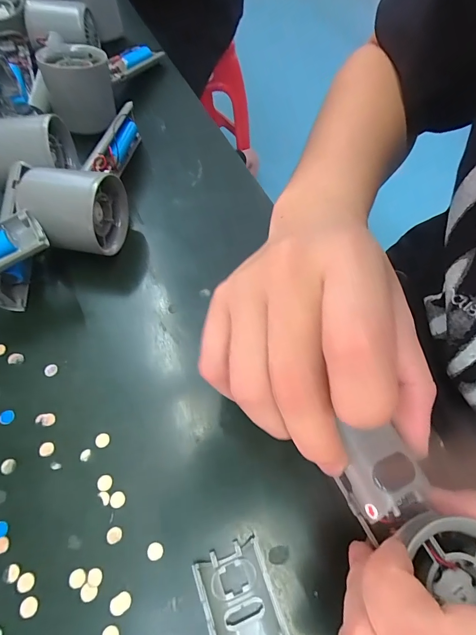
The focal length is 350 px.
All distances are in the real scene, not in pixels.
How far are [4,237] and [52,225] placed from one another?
0.031 metres

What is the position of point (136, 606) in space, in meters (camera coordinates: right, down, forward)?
(-0.050, 0.143, 0.172)

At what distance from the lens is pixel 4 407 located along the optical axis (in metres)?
0.216

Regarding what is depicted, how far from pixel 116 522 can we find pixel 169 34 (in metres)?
0.980

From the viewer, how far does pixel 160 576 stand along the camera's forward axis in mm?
178

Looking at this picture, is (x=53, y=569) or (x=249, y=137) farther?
(x=249, y=137)

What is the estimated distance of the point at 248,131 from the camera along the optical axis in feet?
4.572

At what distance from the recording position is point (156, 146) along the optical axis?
0.331 m

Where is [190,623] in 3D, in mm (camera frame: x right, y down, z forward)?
(-23, 149, 169)

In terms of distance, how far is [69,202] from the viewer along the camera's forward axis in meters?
0.239

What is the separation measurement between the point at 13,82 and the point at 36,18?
0.095 metres

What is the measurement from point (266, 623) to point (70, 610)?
0.314ft

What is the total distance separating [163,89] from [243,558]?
422 millimetres

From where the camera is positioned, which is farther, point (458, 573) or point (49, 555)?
point (49, 555)

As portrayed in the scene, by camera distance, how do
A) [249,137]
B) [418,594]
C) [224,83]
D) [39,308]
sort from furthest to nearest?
1. [249,137]
2. [224,83]
3. [39,308]
4. [418,594]

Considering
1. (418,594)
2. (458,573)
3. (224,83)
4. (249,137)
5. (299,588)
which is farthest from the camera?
(249,137)

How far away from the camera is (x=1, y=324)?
24.2cm

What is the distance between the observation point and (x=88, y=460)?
0.203 m

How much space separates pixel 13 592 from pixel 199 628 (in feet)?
0.309

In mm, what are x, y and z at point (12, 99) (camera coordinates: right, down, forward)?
(-216, -210, 336)

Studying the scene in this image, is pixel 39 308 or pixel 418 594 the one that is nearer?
pixel 418 594

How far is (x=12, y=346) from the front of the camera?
9.26 inches

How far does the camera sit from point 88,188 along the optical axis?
24.0 centimetres
